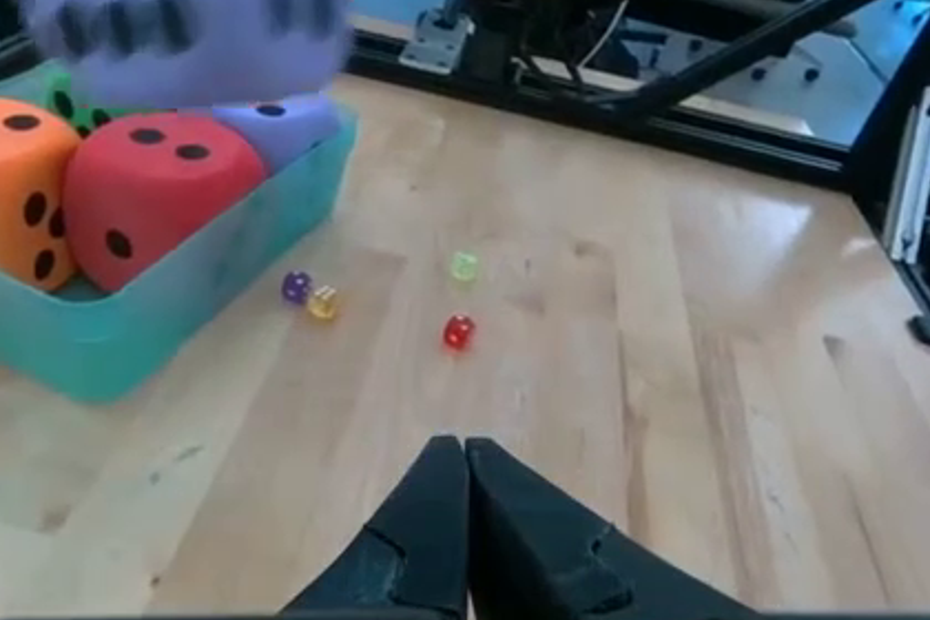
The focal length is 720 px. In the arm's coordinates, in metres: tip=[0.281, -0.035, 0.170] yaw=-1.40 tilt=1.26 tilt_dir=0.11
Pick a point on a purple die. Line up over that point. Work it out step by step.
Purple die: pixel (184, 18)
Where the gripper would land: below the image
Offset right in the image ≈ -0.087 m
Offset up in the image ≈ 0.193 m
Image right, in the arm's axes = (cos(yaw), sin(yaw)) = (cos(-1.40), sin(-1.40)) = (0.170, -0.985)
Image up, in the arm's axes = (-sin(yaw), cos(yaw)) = (0.985, 0.170)
Move = offset right · image right + offset up · image up = -0.087 · (0.170, -0.985) + 0.193 · (0.985, 0.170) = (0.175, 0.119) m
New position = tip + move = (0.281, -0.035) + (0.175, 0.119) = (0.456, 0.084) m
Distance to move = √(0.175² + 0.119²) = 0.212 m
Lined up before the move (within 0.02 m)? 0.212 ≥ 0.02, so no
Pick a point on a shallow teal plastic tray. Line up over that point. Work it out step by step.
Shallow teal plastic tray: pixel (87, 342)
Where the gripper would land: below the image
Offset right in the image ≈ -0.117 m
Offset up in the image ≈ 0.161 m
Image right, in the arm's axes = (cos(yaw), sin(yaw)) = (cos(-1.40), sin(-1.40)) = (0.170, -0.985)
Image up, in the arm's axes = (-sin(yaw), cos(yaw)) = (0.985, 0.170)
Move = offset right · image right + offset up · image up = -0.117 · (0.170, -0.985) + 0.161 · (0.985, 0.170) = (0.139, 0.143) m
New position = tip + move = (0.281, -0.035) + (0.139, 0.143) = (0.420, 0.108) m
Distance to move = √(0.139² + 0.143²) = 0.199 m
Lined up before the move (within 0.02 m)? 0.199 ≥ 0.02, so no
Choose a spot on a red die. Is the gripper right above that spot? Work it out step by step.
Red die: pixel (164, 167)
Where the gripper would land: below the image
Offset right in the image ≈ -0.106 m
Offset up in the image ≈ 0.248 m
Image right, in the arm's axes = (cos(yaw), sin(yaw)) = (cos(-1.40), sin(-1.40)) = (0.170, -0.985)
Image up, in the arm's axes = (-sin(yaw), cos(yaw)) = (0.985, 0.170)
Move = offset right · image right + offset up · image up = -0.106 · (0.170, -0.985) + 0.248 · (0.985, 0.170) = (0.226, 0.147) m
New position = tip + move = (0.281, -0.035) + (0.226, 0.147) = (0.507, 0.112) m
Distance to move = √(0.226² + 0.147²) = 0.270 m
Lined up (within 0.02 m)? 0.270 ≥ 0.02, so no
